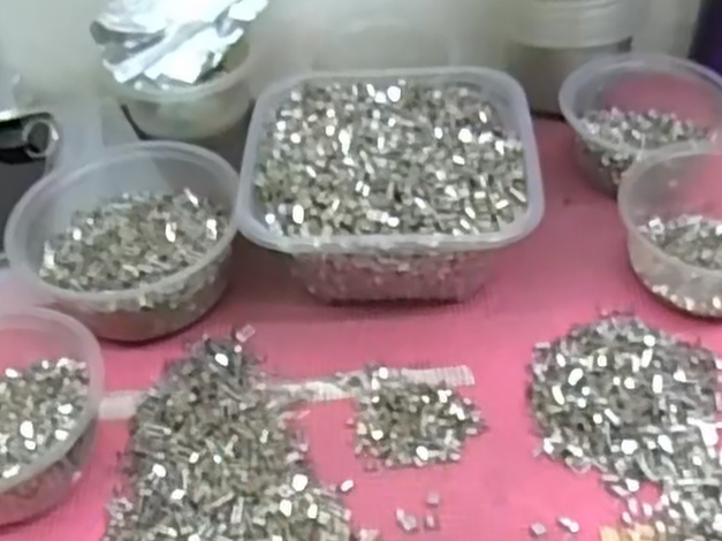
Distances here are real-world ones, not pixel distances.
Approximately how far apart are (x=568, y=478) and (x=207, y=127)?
0.375 m

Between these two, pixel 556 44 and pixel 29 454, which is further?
pixel 556 44

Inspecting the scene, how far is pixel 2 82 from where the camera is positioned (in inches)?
27.83

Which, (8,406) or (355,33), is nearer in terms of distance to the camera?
(8,406)

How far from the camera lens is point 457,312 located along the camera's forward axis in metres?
0.527

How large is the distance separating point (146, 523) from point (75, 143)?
33.0 cm

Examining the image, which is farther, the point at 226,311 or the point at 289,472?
the point at 226,311

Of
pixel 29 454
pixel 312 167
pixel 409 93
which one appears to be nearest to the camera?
pixel 29 454

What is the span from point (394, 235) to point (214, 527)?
0.594 ft

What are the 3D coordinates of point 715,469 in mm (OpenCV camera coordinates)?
(180, 101, 432)

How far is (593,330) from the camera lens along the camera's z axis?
1.616 feet

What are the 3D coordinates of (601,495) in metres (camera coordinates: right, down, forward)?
(0.122, 0.114, 0.432)

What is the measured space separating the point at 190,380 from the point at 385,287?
0.405 feet

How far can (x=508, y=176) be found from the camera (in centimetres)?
50.4

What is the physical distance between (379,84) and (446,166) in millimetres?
99

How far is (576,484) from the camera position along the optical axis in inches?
17.27

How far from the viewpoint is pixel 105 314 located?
0.493 metres

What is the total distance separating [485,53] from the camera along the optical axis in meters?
0.656

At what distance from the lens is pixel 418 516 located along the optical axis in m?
0.432

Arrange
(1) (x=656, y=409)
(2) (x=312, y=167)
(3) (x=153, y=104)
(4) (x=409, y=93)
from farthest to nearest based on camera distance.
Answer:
(3) (x=153, y=104) → (4) (x=409, y=93) → (2) (x=312, y=167) → (1) (x=656, y=409)

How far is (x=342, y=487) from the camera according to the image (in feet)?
1.462

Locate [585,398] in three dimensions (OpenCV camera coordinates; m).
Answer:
(0.120, 0.069, 0.458)

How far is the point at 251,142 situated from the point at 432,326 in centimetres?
16.0
